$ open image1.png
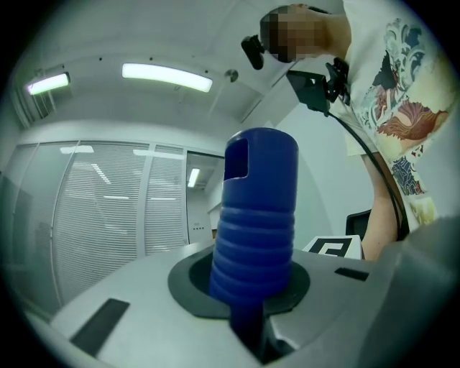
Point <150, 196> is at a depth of 113.7 cm.
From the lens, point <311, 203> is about 113.5 cm away.
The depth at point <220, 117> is 274.7 cm.
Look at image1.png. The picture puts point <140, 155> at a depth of 126.4 cm.
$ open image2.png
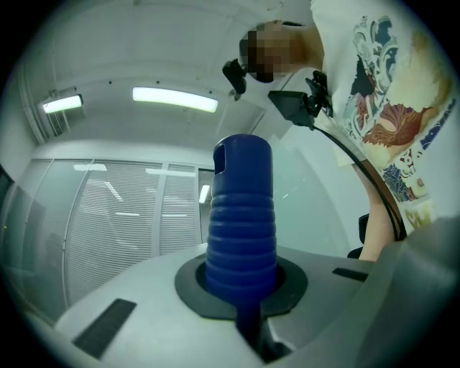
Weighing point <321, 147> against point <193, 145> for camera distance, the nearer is point <321, 147>.
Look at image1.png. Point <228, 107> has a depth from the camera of 247.4 cm.
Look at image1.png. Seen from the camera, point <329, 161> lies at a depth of 97.1 cm.
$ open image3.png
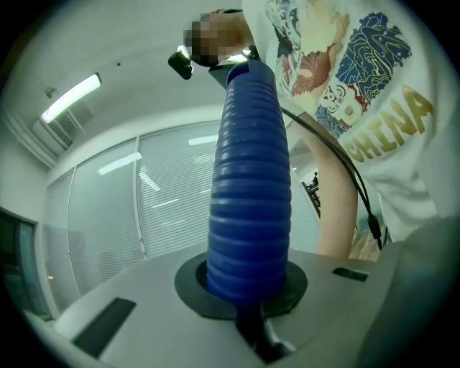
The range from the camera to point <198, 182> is 103.3 cm.
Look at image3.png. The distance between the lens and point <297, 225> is 105.6 cm.
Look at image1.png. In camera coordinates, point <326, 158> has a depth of 99.3 cm.
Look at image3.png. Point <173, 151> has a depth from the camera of 111.7 cm.
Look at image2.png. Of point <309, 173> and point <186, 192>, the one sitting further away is point <186, 192>.
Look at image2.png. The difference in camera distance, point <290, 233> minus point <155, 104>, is -61.5 cm.
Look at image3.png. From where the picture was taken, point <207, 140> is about 126.1 cm away.
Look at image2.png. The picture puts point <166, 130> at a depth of 193.8 cm.
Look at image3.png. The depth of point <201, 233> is 85.3 cm.
